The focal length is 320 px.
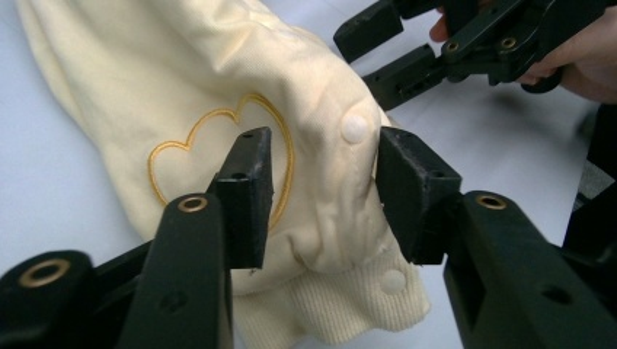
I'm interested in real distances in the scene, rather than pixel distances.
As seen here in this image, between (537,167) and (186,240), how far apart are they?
0.810 ft

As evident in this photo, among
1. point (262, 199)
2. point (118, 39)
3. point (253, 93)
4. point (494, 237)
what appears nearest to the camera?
point (494, 237)

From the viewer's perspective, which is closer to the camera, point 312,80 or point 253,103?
point 312,80

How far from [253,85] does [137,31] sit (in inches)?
3.00

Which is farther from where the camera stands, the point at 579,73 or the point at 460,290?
the point at 579,73

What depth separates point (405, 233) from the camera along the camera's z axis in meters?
0.088

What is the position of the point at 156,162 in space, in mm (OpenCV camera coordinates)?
(-68, -6, 140)

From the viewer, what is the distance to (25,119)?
0.491 ft

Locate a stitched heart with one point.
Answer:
[219, 156]

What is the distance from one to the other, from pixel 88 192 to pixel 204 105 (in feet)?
0.214

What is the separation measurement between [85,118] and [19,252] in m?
0.063

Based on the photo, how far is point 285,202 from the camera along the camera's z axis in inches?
4.49

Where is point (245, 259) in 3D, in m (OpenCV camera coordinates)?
(-0.017, 0.022, 0.084)

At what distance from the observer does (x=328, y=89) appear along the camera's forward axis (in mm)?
105

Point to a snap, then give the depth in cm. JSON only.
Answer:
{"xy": [355, 128], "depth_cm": 10.2}

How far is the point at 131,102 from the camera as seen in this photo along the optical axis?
0.488ft

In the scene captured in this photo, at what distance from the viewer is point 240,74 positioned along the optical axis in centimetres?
11.9

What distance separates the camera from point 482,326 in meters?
0.063

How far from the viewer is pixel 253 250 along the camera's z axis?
83 mm
